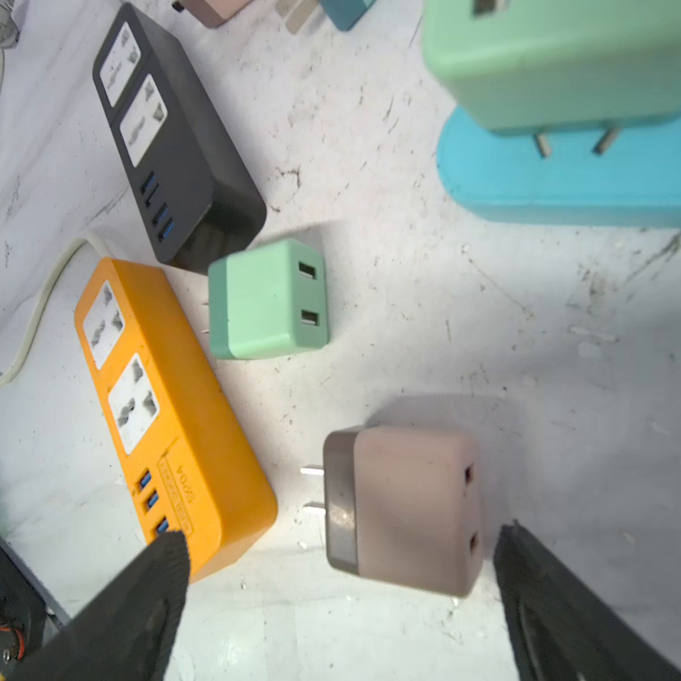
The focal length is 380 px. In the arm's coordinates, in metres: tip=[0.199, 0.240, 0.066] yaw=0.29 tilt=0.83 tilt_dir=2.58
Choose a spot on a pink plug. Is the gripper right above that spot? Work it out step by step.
Pink plug: at (406, 508)
Where the gripper would land: (380, 519)
Gap right in the picture ≈ 0.007 m
Gap up in the picture ≈ 0.004 m
Picture right, in the arm's axes = (cos(yaw), sin(yaw)) = (cos(0.29), sin(0.29)) = (0.958, 0.286)
Picture up, in the arm's axes = (-sin(yaw), cos(yaw)) = (-0.286, 0.958)
Move = gap right × picture right + gap up × picture up = 0.007 × (0.958, 0.286) + 0.004 × (-0.286, 0.958) = (0.006, 0.006) m
Goal = tip + move = (0.199, 0.240) + (0.006, 0.006) = (0.205, 0.246) m
Length of the move = √(0.006² + 0.006²) = 0.008 m
Lined up (within 0.02 m)? 0.008 < 0.02, so yes
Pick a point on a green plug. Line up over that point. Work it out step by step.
Green plug: at (269, 297)
Where the gripper would land: (380, 519)
Gap right in the picture ≈ -0.046 m
Gap up in the picture ≈ 0.068 m
Picture right, in the arm's axes = (cos(yaw), sin(yaw)) = (cos(0.29), sin(0.29)) = (0.958, 0.286)
Picture up, in the arm's axes = (-sin(yaw), cos(yaw)) = (-0.286, 0.958)
Move = gap right × picture right + gap up × picture up = -0.046 × (0.958, 0.286) + 0.068 × (-0.286, 0.958) = (-0.064, 0.052) m
Goal = tip + move = (0.199, 0.240) + (-0.064, 0.052) = (0.135, 0.292) m
Length of the move = √((-0.064)² + 0.052²) = 0.082 m
Lined up already (within 0.02 m)? 0.082 ≥ 0.02, so no
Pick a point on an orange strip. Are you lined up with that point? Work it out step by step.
Orange strip: at (164, 402)
Where the gripper would land: (380, 519)
Gap right in the picture ≈ -0.104 m
Gap up in the picture ≈ 0.030 m
Picture right, in the arm's axes = (cos(yaw), sin(yaw)) = (cos(0.29), sin(0.29)) = (0.958, 0.286)
Picture up, in the arm's axes = (-sin(yaw), cos(yaw)) = (-0.286, 0.958)
Move = gap right × picture right + gap up × picture up = -0.104 × (0.958, 0.286) + 0.030 × (-0.286, 0.958) = (-0.108, -0.001) m
Goal = tip + move = (0.199, 0.240) + (-0.108, -0.001) = (0.091, 0.239) m
Length of the move = √((-0.108)² + (-0.001)²) = 0.108 m
Lined up (within 0.02 m)? 0.108 ≥ 0.02, so no
